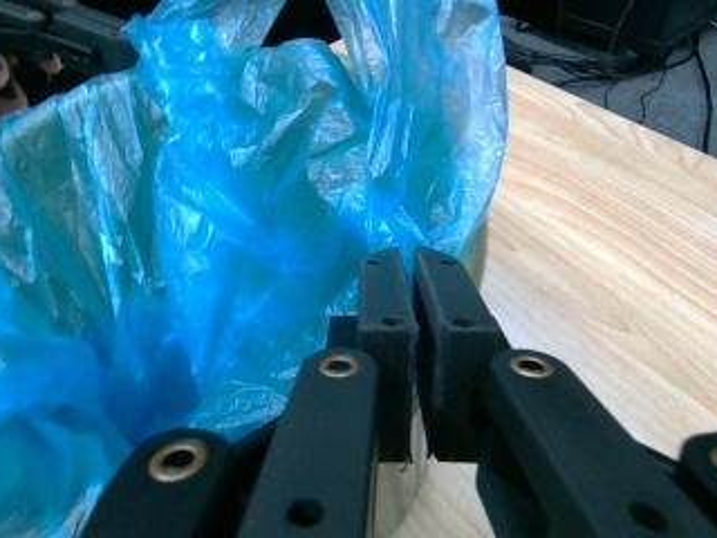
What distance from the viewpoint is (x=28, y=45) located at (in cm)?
21.9

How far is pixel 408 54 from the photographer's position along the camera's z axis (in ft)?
0.571

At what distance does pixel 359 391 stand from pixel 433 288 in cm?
3.2

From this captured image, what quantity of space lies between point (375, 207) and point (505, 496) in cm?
11.6

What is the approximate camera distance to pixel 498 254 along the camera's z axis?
376mm

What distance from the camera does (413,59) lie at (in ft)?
0.572

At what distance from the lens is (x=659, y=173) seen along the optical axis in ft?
1.314

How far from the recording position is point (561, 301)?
1.116 feet

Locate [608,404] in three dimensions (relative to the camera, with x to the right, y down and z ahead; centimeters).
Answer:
(14.9, 8.1, 29.0)

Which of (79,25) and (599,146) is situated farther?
(599,146)

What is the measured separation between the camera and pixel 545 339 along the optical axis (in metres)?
0.324

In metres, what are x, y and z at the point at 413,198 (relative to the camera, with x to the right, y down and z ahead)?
(0.019, -0.024, 0.169)

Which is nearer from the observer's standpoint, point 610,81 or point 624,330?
point 624,330

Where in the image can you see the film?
(162,225)

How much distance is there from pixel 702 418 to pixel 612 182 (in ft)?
0.664

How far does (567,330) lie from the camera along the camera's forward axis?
0.325 m

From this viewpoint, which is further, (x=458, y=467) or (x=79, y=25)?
(x=458, y=467)

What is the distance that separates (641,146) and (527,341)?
229 millimetres
